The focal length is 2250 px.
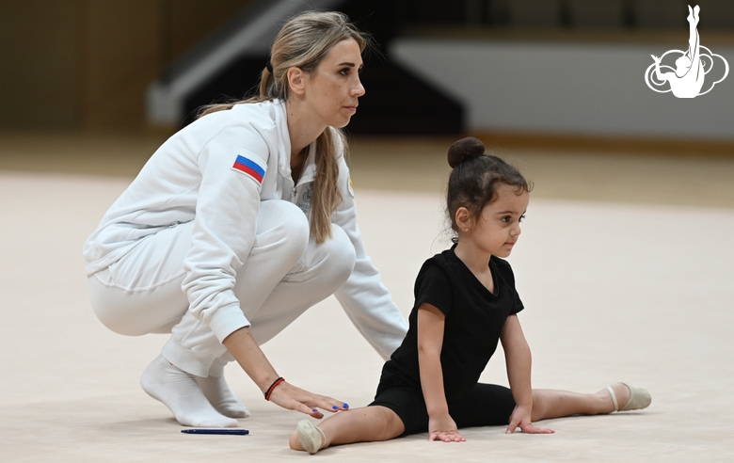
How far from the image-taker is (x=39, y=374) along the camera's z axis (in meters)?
5.60

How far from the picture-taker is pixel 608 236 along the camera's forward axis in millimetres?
11844

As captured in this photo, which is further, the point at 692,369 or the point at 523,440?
the point at 692,369

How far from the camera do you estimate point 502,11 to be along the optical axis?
29062 mm

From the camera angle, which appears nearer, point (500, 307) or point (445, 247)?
point (500, 307)

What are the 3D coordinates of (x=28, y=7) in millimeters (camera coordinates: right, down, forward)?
(-4600, -3052, 30641)

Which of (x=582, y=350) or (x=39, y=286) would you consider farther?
(x=39, y=286)

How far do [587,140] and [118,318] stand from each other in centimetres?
2266

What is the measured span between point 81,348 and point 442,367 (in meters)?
1.93

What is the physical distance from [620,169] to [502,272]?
54.2ft

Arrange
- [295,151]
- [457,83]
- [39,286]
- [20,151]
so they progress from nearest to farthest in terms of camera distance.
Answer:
[295,151] < [39,286] < [20,151] < [457,83]

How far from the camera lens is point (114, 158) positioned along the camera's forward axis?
856 inches

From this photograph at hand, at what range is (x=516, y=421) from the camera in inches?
181

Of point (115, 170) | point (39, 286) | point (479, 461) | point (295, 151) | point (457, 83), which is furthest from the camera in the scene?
point (457, 83)

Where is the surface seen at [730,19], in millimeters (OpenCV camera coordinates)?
(4386, -2559, 27172)

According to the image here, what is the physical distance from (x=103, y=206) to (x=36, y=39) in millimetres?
17219

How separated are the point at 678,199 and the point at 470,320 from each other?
37.5 ft

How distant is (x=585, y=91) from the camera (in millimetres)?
27516

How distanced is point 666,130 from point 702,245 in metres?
16.0

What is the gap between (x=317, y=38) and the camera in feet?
15.6

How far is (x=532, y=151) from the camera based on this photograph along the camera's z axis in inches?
1019

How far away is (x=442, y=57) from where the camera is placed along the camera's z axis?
28797 millimetres

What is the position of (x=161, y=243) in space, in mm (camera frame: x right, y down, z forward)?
(-438, 25, 4797)
